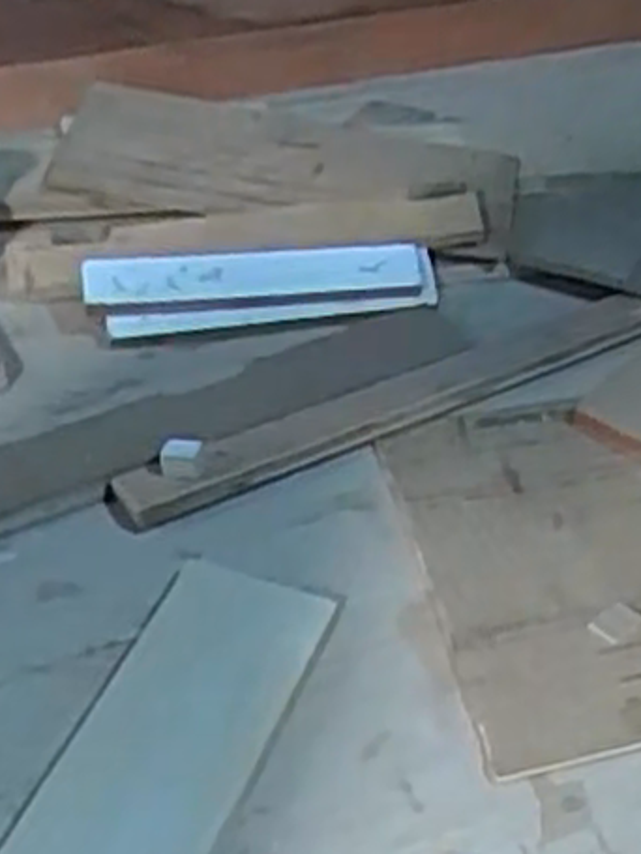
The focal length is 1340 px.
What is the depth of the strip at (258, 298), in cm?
99.7
